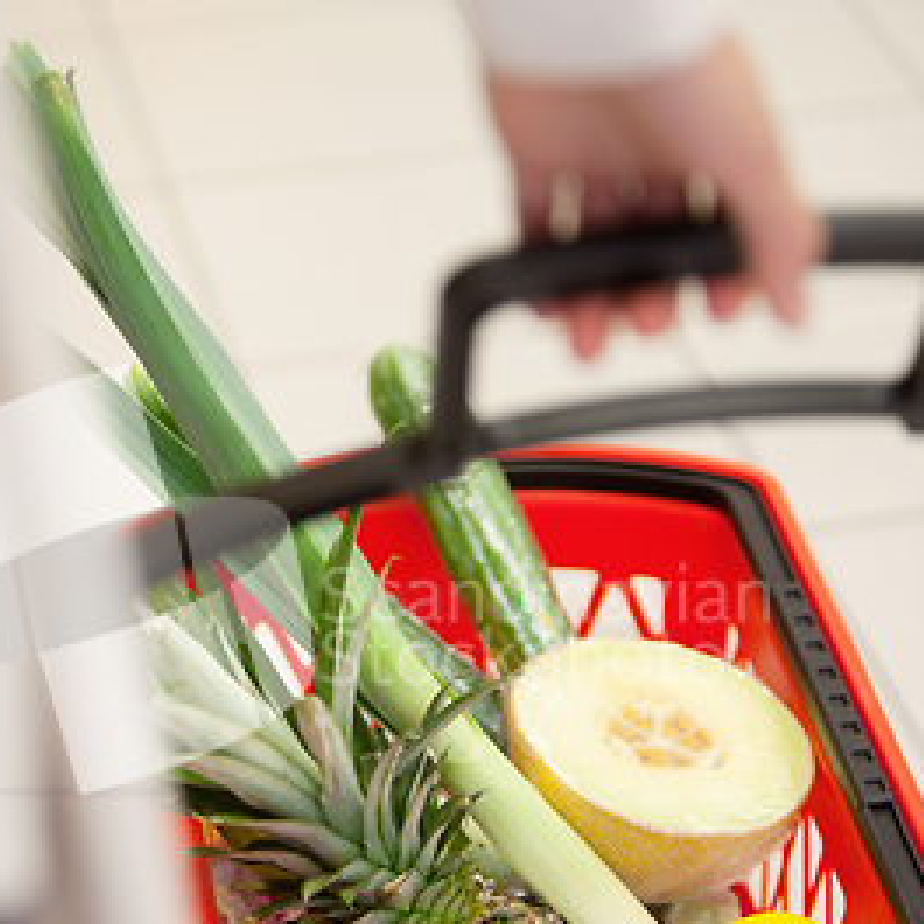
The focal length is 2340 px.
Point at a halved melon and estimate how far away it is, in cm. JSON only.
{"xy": [659, 761], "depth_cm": 102.8}
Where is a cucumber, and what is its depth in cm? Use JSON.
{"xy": [474, 526], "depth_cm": 105.1}
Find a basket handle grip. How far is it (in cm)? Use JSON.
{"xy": [715, 257], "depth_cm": 62.5}
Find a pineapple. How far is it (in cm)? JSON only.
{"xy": [376, 862], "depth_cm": 93.7}
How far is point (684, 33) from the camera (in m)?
0.621
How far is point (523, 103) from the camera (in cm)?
64.6
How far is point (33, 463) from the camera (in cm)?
62.5
